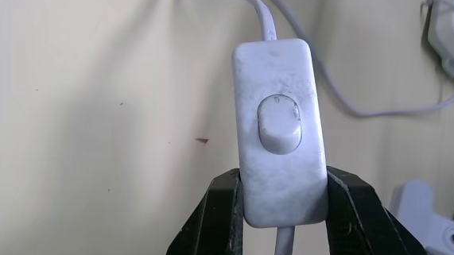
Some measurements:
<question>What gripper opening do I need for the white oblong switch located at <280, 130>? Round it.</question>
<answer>1 cm</answer>
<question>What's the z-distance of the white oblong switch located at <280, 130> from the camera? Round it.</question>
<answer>8 cm</answer>
